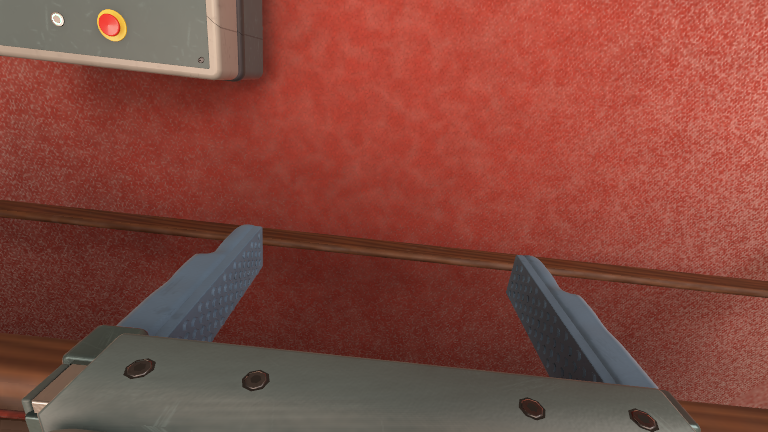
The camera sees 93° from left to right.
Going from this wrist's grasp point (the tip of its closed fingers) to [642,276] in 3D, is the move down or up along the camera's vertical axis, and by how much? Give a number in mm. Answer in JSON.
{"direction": "down", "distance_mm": 111}

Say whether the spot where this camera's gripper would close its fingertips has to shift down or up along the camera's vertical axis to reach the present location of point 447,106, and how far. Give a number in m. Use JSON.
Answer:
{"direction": "up", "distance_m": 0.284}

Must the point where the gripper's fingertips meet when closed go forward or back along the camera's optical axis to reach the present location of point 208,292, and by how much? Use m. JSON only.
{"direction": "back", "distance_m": 0.051}

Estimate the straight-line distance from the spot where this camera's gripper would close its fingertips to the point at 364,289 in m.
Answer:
0.931

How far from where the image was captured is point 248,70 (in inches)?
29.70

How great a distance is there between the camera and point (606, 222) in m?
0.980

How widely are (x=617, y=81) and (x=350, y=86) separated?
0.626 metres

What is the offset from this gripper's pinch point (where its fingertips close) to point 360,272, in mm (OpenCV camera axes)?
(-69, 143, 888)

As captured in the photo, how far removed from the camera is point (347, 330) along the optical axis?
1.125 m

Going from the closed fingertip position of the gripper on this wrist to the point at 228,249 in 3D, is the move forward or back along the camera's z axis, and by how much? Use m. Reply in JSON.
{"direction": "back", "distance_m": 0.028}

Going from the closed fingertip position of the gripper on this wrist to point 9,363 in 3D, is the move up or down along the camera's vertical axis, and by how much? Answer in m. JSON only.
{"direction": "down", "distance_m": 0.088}

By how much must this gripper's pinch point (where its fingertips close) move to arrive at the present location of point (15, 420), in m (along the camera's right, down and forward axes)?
(-0.261, 0.124, 0.094)

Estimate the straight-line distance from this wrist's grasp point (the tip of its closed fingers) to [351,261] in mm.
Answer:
888

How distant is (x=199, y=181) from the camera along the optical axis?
963mm

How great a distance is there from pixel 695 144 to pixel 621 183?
0.613 ft

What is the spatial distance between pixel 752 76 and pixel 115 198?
160.6cm

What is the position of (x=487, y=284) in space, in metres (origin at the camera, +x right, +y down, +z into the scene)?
(0.299, 0.198, 1.056)

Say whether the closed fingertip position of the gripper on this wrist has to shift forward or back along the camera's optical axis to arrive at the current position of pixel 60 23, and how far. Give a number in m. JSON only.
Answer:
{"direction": "forward", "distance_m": 0.446}

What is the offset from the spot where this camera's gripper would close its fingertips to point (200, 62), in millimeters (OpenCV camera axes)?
(-317, -283, 464)

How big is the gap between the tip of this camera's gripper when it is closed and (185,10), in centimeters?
65.2
